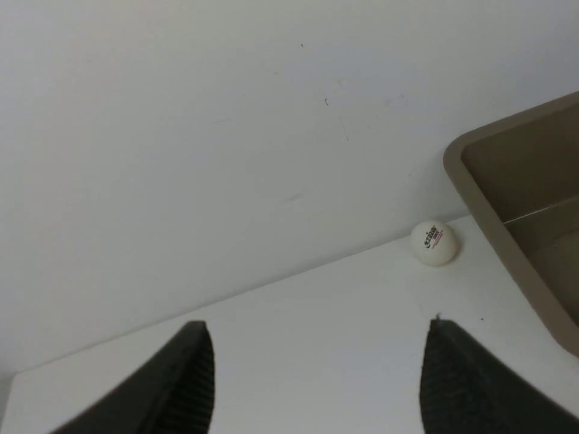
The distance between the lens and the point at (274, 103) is 40.4 centimeters.
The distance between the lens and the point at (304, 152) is 43.7 centimeters.
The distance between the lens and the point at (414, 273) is 47.7 centimeters.
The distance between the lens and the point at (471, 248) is 47.5 centimeters.
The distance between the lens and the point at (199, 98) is 39.1 centimeters.
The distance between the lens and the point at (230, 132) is 41.4 centimeters.
